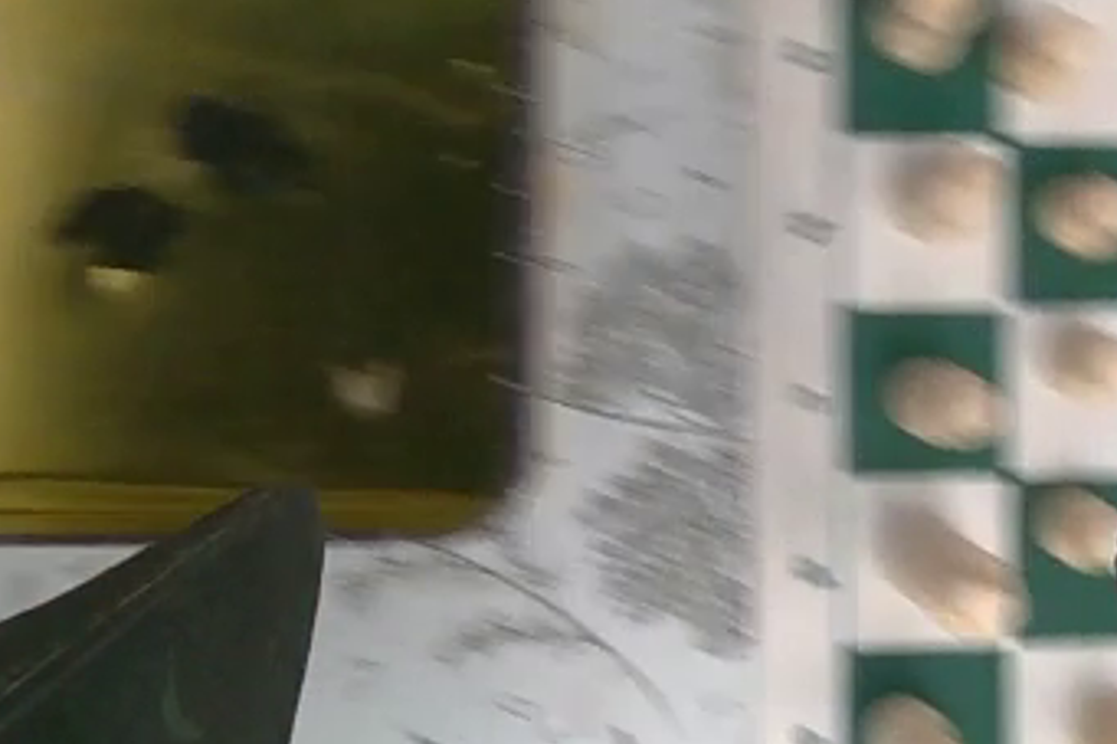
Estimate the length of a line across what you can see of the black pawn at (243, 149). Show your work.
Real span ≈ 2.9 cm
Opposite edges: (181, 101), (290, 185)
Span in the image = √((290 − 181)² + (185 − 101)²) = 138 px
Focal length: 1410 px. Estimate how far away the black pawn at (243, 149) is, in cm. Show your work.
Distance = focal length × real span / span in the image = 1410 × 2.9 / 138 = 29.6 cm
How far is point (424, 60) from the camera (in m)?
0.30
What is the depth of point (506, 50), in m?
0.30
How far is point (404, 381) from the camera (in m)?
0.30
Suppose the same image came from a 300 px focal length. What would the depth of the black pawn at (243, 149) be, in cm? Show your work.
Distance = focal length × real span / span in the image = 300 × 2.9 / 138 = 6.3 cm
